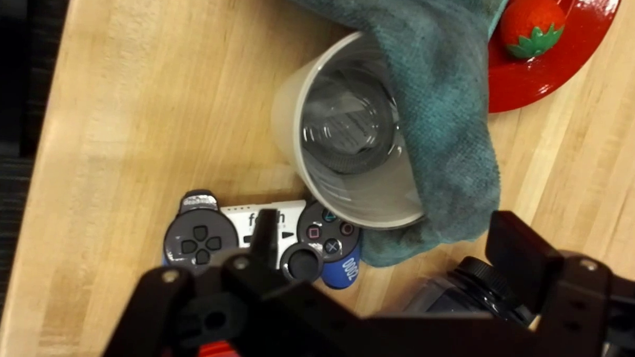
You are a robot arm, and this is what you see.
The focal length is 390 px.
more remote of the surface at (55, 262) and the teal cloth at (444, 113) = The surface at (55, 262).
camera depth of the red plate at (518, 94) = 32.0 cm.
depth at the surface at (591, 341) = 8.0 cm.
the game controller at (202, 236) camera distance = 25.1 cm.
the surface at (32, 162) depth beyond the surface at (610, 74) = 73.4 cm.
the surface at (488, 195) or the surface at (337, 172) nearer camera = The surface at (488, 195).
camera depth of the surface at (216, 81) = 27.8 cm.
